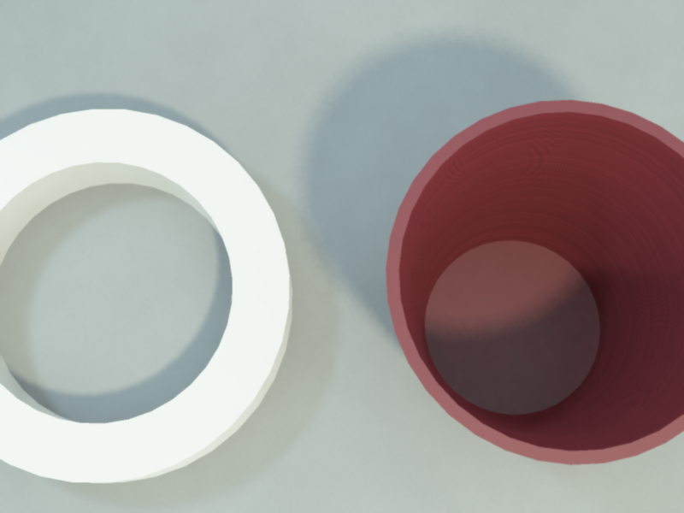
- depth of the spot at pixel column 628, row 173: 28.3 centimeters
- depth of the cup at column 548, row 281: 34.3 centimeters
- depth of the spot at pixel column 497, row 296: 34.2 centimeters
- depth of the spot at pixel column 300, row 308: 34.5 centimeters
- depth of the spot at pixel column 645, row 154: 27.1 centimeters
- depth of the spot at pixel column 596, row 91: 36.0 centimeters
